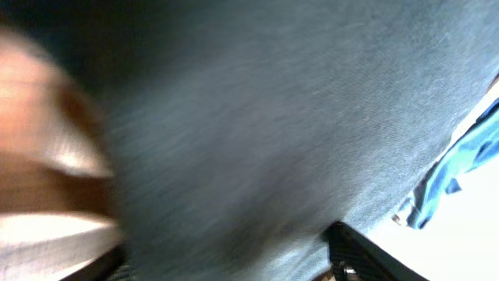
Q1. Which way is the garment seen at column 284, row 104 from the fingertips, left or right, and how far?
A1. 11 mm to the right

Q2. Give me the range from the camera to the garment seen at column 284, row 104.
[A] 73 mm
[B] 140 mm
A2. [A]

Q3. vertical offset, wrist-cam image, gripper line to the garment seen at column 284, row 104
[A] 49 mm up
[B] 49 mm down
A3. [A]

